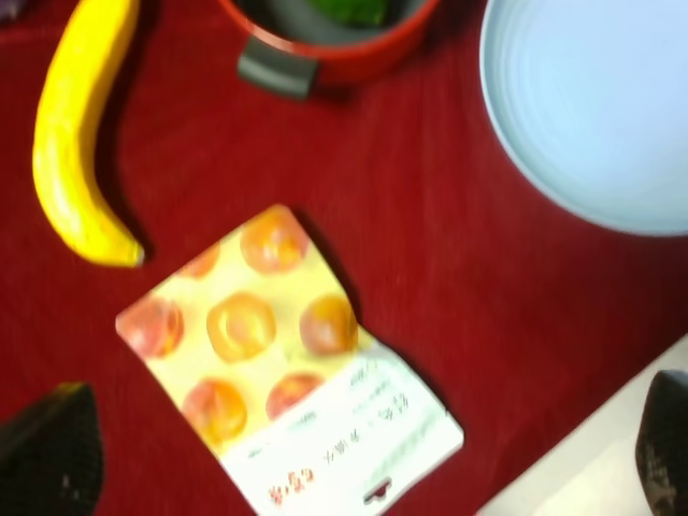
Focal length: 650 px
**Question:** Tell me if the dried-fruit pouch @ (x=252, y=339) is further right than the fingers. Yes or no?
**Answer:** no

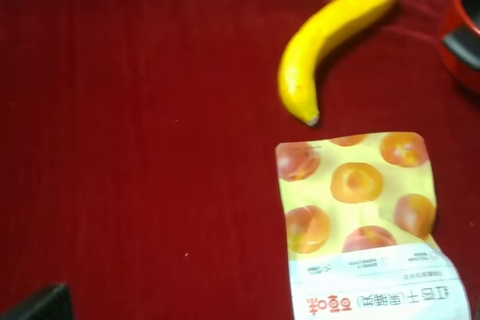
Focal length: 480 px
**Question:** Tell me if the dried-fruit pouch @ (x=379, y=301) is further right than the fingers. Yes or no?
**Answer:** yes

